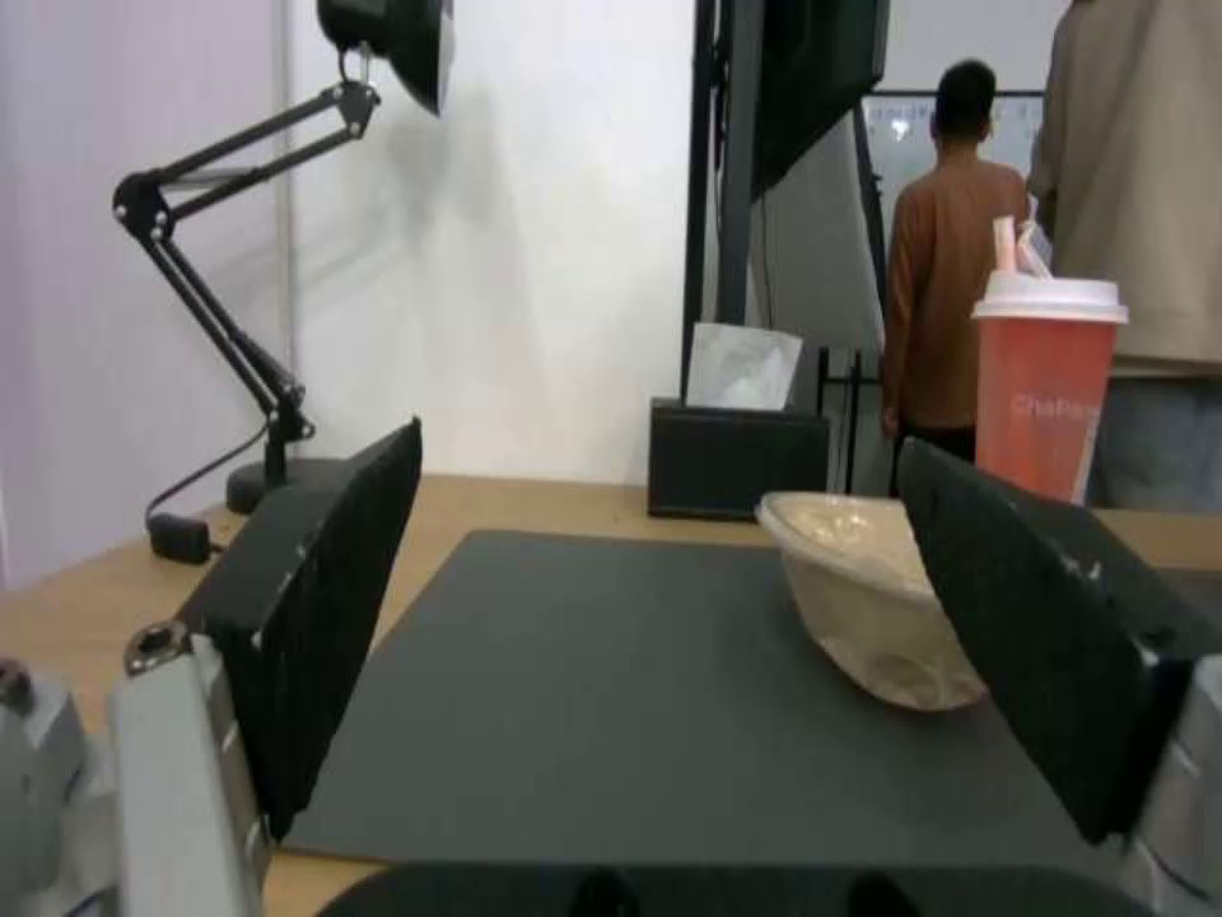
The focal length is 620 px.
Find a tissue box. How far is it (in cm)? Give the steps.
Location: (714, 460)
Endpoints: (650, 457), (826, 469)
Apparent size = sqrt((826 - 650)^2 + (469 - 457)^2) = 176 px
Physical size: about 19.3 cm
Distance = focal length * physical size / apparent size = 620 * 19.3 / 176 = 68.0 cm
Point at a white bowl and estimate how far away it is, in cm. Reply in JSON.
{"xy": [863, 594], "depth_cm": 31.6}
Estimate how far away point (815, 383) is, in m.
2.593
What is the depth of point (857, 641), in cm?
33.5
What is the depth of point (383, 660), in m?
0.376
